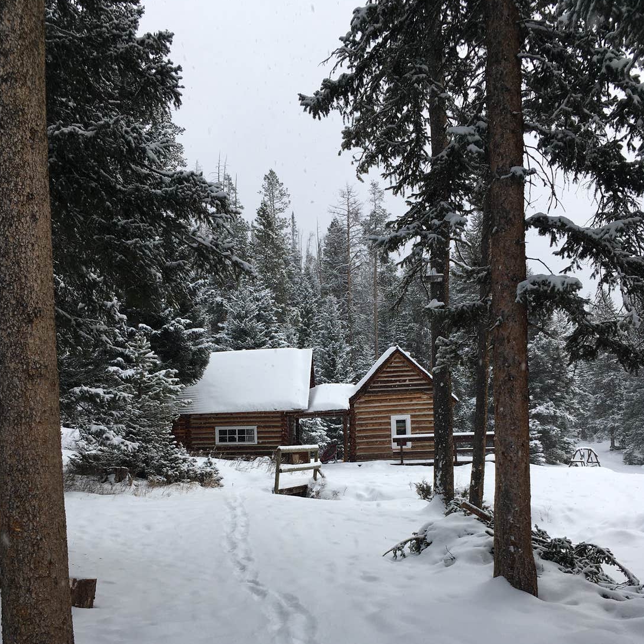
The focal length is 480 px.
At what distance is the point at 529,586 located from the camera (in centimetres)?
510

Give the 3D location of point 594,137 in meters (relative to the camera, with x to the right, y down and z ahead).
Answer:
(3.44, -2.33, 6.13)

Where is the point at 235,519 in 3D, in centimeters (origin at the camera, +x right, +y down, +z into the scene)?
(-180, 410, 1008)

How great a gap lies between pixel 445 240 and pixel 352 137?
567 cm

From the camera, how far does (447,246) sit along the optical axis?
895 centimetres

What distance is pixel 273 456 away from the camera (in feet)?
74.1

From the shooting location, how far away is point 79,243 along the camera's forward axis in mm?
6605

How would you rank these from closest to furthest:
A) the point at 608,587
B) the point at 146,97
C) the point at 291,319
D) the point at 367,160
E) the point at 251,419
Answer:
1. the point at 608,587
2. the point at 146,97
3. the point at 367,160
4. the point at 251,419
5. the point at 291,319

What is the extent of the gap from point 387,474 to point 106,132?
15.2m

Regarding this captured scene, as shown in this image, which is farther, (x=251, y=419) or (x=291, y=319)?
(x=291, y=319)

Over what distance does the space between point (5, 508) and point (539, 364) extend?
3598 cm

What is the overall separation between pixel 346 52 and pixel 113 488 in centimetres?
1158

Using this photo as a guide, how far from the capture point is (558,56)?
5881mm

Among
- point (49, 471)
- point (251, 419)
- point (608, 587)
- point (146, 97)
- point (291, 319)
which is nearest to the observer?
point (49, 471)

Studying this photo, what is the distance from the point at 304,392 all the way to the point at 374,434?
427 centimetres

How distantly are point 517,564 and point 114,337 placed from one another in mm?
7574

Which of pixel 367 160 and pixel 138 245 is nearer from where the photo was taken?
pixel 138 245

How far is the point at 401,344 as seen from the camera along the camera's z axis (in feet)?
140

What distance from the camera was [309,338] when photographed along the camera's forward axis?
1556 inches

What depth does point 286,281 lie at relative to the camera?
131 feet

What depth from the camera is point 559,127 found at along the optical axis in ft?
22.6

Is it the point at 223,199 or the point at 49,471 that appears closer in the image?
the point at 49,471

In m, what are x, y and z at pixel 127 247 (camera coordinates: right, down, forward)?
(-2.54, -0.97, 6.30)
